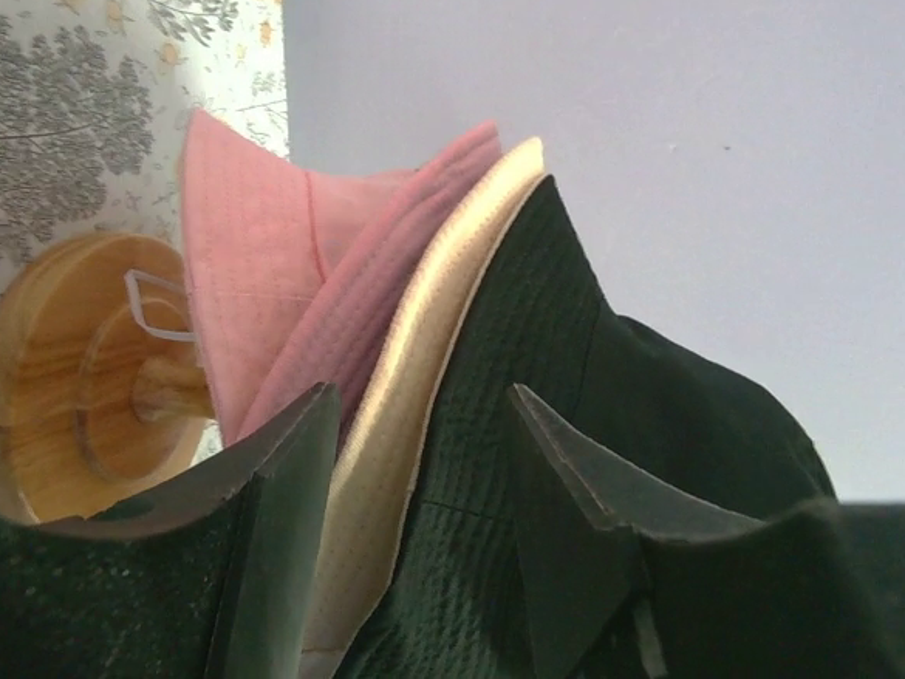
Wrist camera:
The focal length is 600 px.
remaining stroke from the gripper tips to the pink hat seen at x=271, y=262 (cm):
5.7
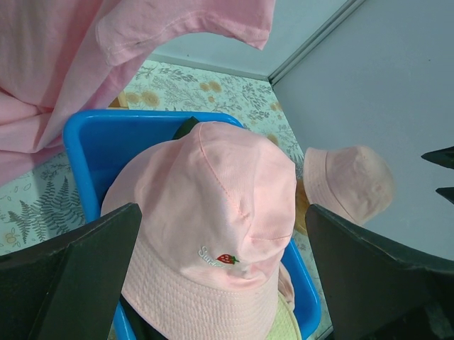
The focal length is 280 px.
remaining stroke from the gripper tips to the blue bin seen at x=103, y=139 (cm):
21.0
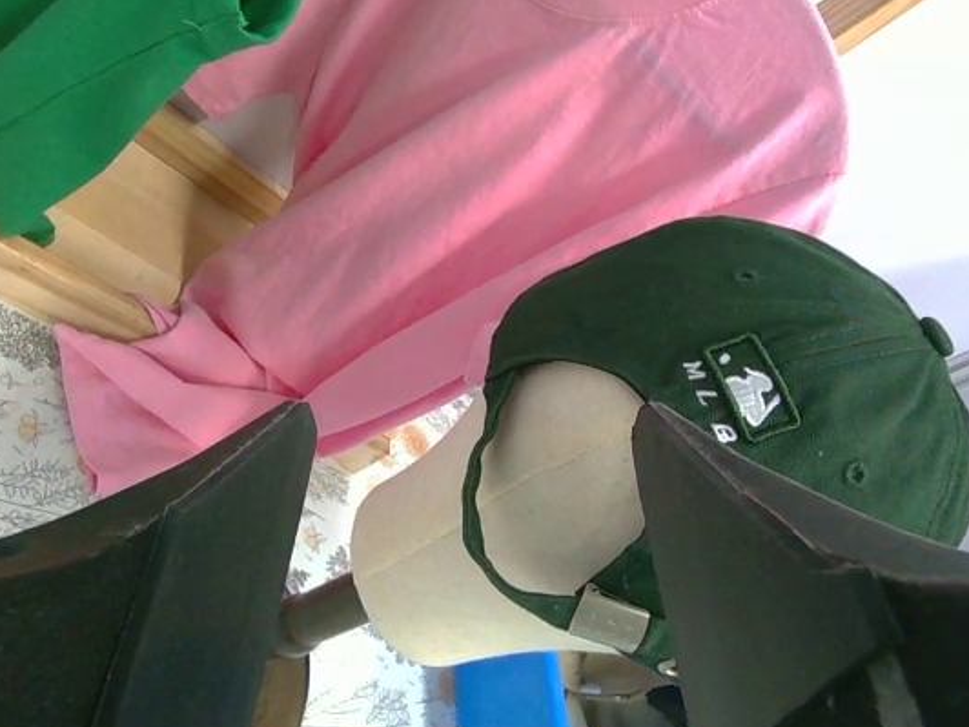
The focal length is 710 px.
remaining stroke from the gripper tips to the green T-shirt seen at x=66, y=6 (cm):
23.8
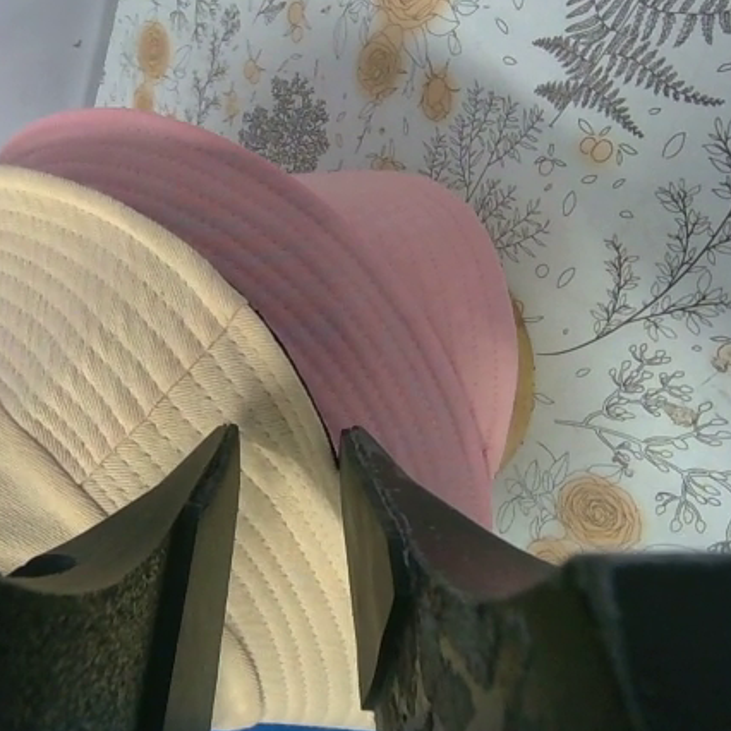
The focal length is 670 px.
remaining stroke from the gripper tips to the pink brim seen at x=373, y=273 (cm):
4.4
